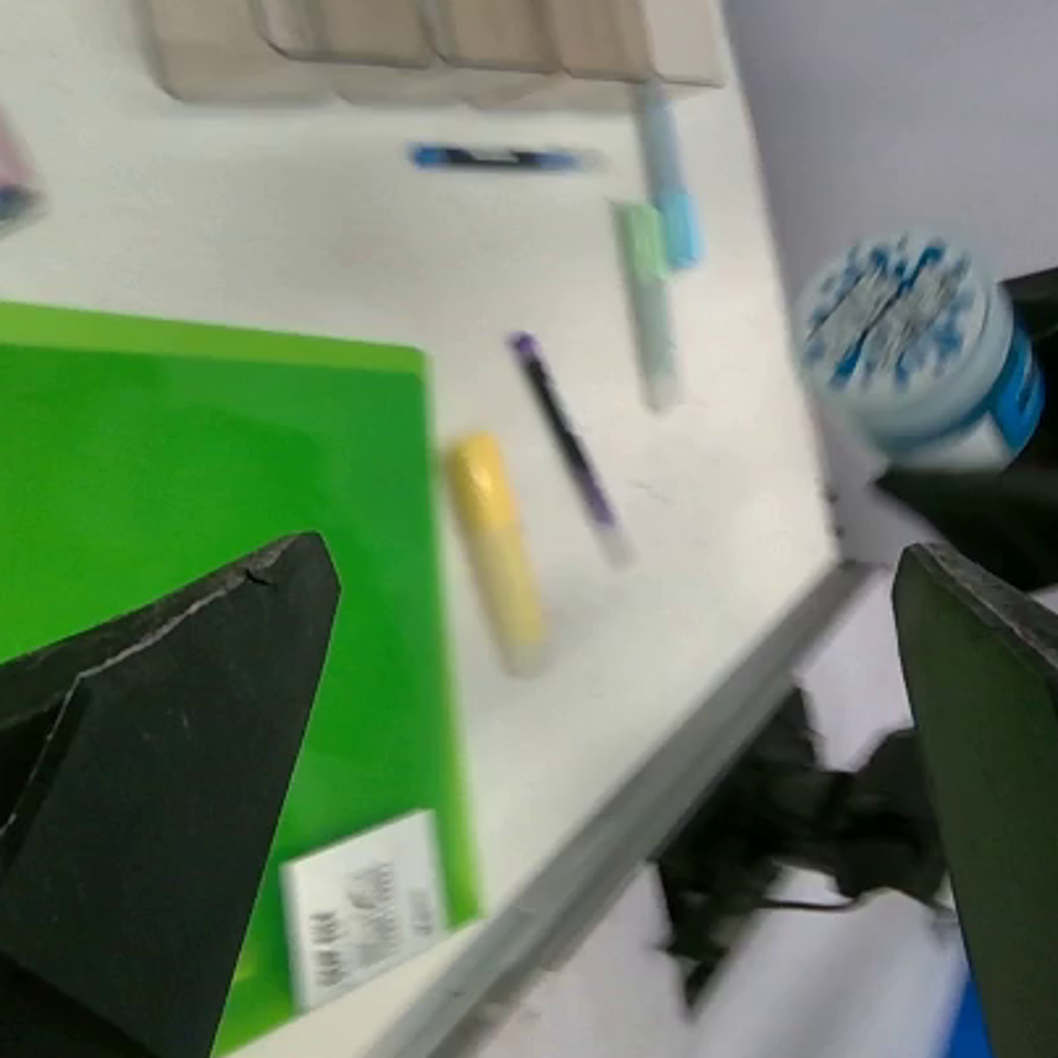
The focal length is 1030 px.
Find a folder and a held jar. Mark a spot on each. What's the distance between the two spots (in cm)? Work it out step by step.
Folder: pixel (90, 486), depth ≈ 32.8 cm
Held jar: pixel (917, 345), depth ≈ 29.2 cm
Difference in the image plane ≈ 25.8 cm
Depth difference = 32.8 - 29.2 = 3.6 cm
Distance = √(difference in the image plane² + depth difference²) = √(25.8² + 3.6²) = 26.0 cm
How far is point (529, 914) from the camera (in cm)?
49.0
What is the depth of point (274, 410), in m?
0.389
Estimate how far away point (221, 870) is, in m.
0.114
